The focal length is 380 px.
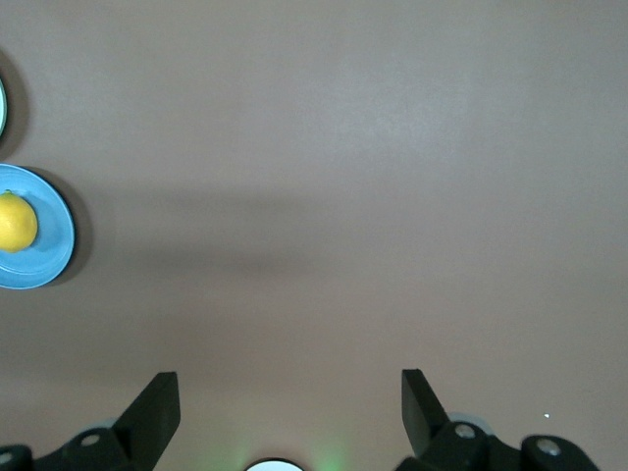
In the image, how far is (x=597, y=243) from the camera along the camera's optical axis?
1.915 feet

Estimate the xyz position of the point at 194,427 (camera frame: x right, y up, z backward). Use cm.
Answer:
(-21.9, -34.3, -67.8)

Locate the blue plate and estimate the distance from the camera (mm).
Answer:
(54, 245), 604 mm

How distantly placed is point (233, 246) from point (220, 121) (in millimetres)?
192

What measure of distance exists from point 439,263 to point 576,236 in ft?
0.70

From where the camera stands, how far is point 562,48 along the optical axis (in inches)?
20.61

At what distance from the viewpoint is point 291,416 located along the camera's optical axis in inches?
26.21

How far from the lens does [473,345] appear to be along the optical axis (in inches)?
24.66

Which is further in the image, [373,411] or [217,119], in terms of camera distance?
[373,411]

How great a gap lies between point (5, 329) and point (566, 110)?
3.164 ft

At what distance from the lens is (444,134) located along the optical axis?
1.821 feet

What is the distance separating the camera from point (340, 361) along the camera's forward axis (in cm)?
63.9

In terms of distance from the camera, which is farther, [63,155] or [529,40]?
[63,155]

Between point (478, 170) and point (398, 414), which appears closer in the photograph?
point (478, 170)

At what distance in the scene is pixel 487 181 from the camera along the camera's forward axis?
1.863 feet

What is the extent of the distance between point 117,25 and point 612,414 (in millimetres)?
1005

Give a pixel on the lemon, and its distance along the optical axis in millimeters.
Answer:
(15, 222), 550 millimeters

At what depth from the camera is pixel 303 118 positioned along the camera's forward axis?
21.95 inches

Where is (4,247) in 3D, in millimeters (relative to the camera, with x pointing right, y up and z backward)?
(-468, -16, -564)
